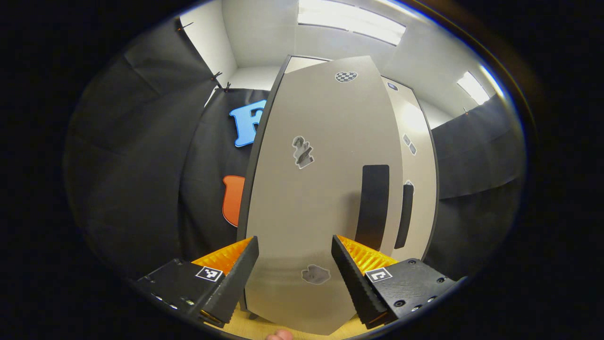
[request] What's the distance from my viewpoint to the surface at (x=214, y=128)?
1. 809mm
2. 1327mm
[reply] 1
[request] Please tell me the depth of the surface at (x=273, y=70) as seen from the camera.
1. 2485mm
2. 3629mm
3. 5299mm
4. 1701mm
[reply] 4
[request] Need depth of the surface at (x=191, y=165) from the camera.
1. 679mm
2. 1100mm
[reply] 1
[request] Need depth of the surface at (x=241, y=69) from the camera.
1. 7948mm
2. 1663mm
3. 2801mm
4. 4719mm
[reply] 2
[request] Less than 3000mm between the lens and the surface at (x=262, y=73)?
1. Yes
2. No
[reply] 1
[request] Please estimate how far the surface at (x=213, y=167) lies from the surface at (x=262, y=73).
1. 1031mm
2. 1830mm
[reply] 2
[request] how far is the surface at (x=241, y=69) from the surface at (x=214, y=128) in real life
1. 999mm
2. 1727mm
3. 578mm
[reply] 2
